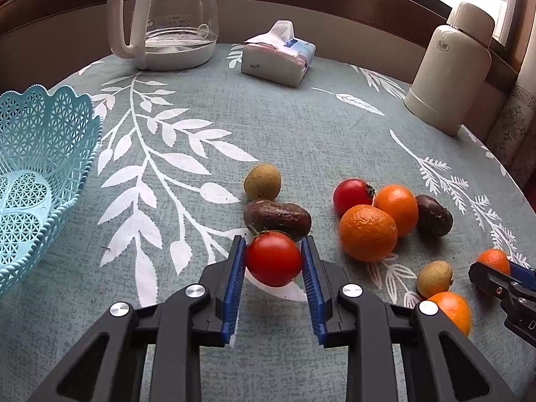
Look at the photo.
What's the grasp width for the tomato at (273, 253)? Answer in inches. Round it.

Approximately 1 in.

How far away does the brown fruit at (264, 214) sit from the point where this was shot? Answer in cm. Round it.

The depth is 14 cm.

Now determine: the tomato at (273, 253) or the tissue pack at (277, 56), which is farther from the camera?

The tissue pack is the more distant one.

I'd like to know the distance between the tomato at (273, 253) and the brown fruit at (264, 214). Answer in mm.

Somewhere around 31 mm.

